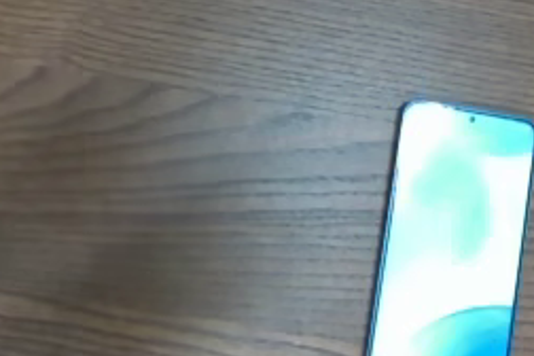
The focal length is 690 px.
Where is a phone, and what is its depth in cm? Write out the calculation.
Location: (441, 329)
Edge pixels: (382, 247), (521, 265)
Size in the image = sqrt((521 - 382)^2 + (265 - 247)^2) = 140 px
Real size ≈ 7.5 cm
Depth = focal length * real size / size in the image = 690 * 7.5 / 140 = 37.0 cm
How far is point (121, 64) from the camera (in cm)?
37.7
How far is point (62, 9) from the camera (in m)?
0.378
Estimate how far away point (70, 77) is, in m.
0.375
